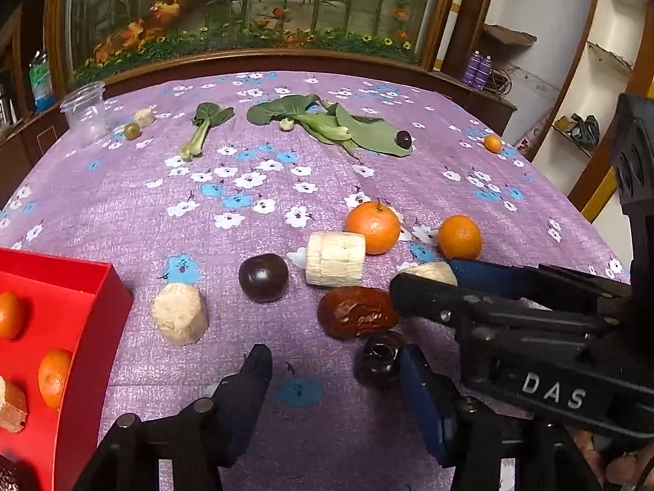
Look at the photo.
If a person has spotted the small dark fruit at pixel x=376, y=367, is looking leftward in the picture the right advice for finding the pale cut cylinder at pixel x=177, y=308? yes
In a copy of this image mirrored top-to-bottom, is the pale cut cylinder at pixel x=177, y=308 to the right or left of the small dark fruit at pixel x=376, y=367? left
